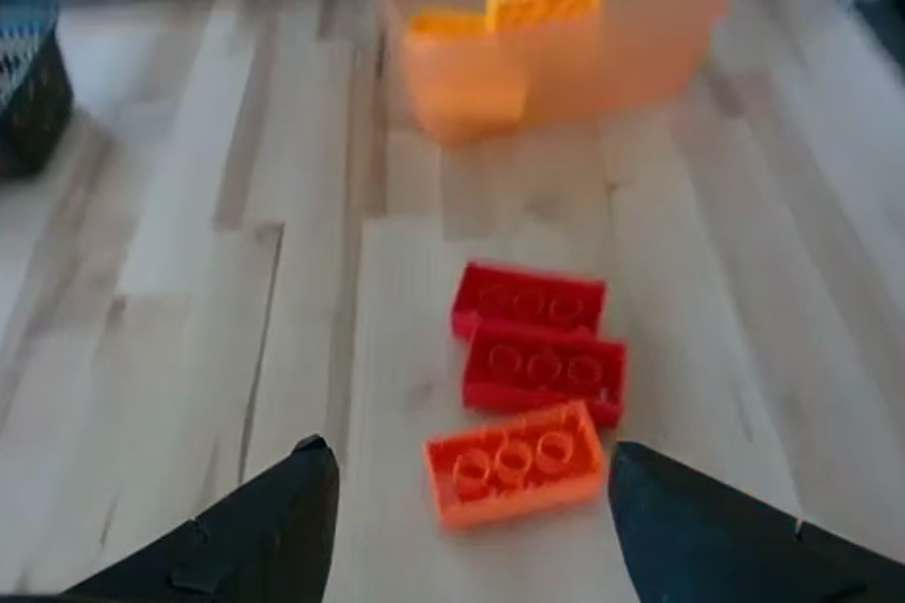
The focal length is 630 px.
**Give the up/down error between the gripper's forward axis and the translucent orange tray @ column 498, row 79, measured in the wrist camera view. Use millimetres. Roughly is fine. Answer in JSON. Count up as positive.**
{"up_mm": 80}

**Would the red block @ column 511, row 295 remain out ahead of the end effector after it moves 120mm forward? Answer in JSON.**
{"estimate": true}

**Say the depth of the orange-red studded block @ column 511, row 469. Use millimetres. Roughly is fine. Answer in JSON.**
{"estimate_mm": 240}

